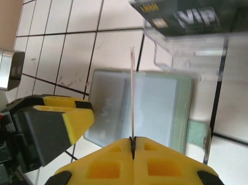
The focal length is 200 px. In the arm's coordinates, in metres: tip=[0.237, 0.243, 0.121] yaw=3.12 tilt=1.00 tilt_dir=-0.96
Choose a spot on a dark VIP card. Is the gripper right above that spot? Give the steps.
Dark VIP card: pixel (196, 17)
Where the gripper would land: (221, 140)
Offset right in the image ≈ 0.015 m, after correcting for the viewing angle (in raw pixels, the point is left of the landing spot)
Offset up in the image ≈ 0.086 m
Image right, in the arm's axes = (cos(yaw), sin(yaw)) = (cos(3.12), sin(3.12)) = (-1.000, 0.022)
Image up, in the arm's axes = (-sin(yaw), cos(yaw)) = (-0.022, -1.000)
Move = offset right × image right + offset up × image up = 0.015 × (-1.000, 0.022) + 0.086 × (-0.022, -1.000) = (-0.017, -0.086) m
Goal = tip + move = (0.237, 0.243) + (-0.017, -0.086) = (0.220, 0.157) m
Distance to move = √((-0.017)² + (-0.086)²) = 0.088 m
Lined up (within 0.02 m)? 0.088 ≥ 0.02, so no
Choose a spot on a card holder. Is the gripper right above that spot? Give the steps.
Card holder: pixel (155, 104)
Where the gripper would land: (221, 140)
Offset right in the image ≈ -0.060 m
Offset up in the image ≈ 0.037 m
Image right, in the arm's axes = (cos(yaw), sin(yaw)) = (cos(3.12), sin(3.12)) = (-1.000, 0.022)
Image up, in the arm's axes = (-sin(yaw), cos(yaw)) = (-0.022, -1.000)
Move = offset right × image right + offset up × image up = -0.060 × (-1.000, 0.022) + 0.037 × (-0.022, -1.000) = (0.059, -0.038) m
Goal = tip + move = (0.237, 0.243) + (0.059, -0.038) = (0.296, 0.205) m
Distance to move = √(0.059² + (-0.038)²) = 0.070 m
Lined up (within 0.02 m)? 0.070 ≥ 0.02, so no
